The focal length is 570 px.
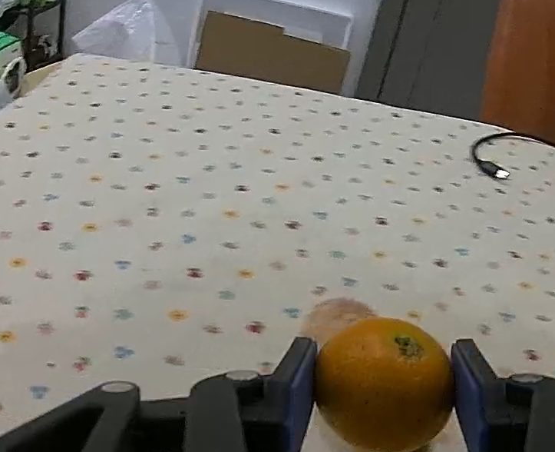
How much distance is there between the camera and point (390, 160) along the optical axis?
1.369ft

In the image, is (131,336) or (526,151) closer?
(131,336)

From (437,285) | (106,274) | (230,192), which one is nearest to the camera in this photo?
(106,274)

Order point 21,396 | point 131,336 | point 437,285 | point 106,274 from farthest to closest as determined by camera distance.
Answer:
point 437,285, point 106,274, point 131,336, point 21,396

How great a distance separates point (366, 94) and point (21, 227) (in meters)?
1.496

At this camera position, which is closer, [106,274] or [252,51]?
[106,274]

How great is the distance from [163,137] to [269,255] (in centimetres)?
13.9

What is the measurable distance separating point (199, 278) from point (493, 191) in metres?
0.238

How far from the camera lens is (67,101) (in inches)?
16.29

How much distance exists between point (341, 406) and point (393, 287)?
17.6 centimetres

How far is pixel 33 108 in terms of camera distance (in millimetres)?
398

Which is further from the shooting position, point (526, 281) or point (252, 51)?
point (252, 51)

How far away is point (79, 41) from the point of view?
1.479 metres

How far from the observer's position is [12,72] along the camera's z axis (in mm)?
1438

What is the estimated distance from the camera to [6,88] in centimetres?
143.8

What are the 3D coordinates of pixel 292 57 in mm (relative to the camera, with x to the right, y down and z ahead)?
(32, -481, 1595)

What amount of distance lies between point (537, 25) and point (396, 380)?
55.1cm

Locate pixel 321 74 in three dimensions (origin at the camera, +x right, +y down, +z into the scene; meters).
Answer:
(0.118, -0.436, 1.609)

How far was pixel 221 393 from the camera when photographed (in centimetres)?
9.8

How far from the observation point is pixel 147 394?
0.219 meters

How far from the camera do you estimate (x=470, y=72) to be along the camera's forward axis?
5.219 ft

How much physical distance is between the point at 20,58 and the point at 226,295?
1451 millimetres

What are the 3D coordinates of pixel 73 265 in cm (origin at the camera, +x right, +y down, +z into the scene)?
(-10.2, 1.9, 27.2)
